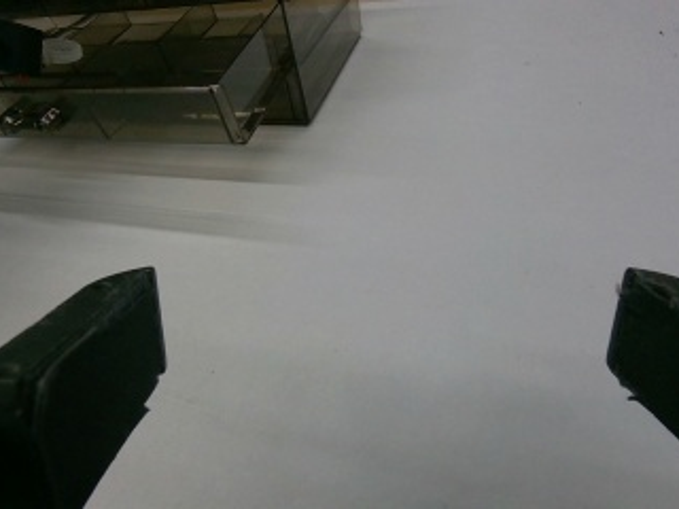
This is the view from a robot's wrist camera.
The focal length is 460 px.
(1) What's the camera's distance to the spot at 506,359 (centimetres)? No need to be exact. Return JSON.
Solution: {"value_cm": 15}
(2) closest to cam between the spot at 253,397 and the open drawer @ 105,107? Return JSON.
Solution: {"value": "spot at 253,397"}
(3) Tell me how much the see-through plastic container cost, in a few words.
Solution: Can't tell from the photo.
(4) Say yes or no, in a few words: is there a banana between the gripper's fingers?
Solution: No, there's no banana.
(5) Nearer to camera: the spot at 15,32, or the spot at 100,66? Return JSON.
Solution: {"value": "spot at 15,32"}
(6) how far away is the spot at 491,73 from the camera in this shot
Give it in centimetres. No need to be exact. Return JSON.
Solution: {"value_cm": 29}
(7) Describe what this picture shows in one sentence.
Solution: Two dark gripper fingers reach over a plain white surface, with a smoky see-through plastic container with an open drawer at the upper left.
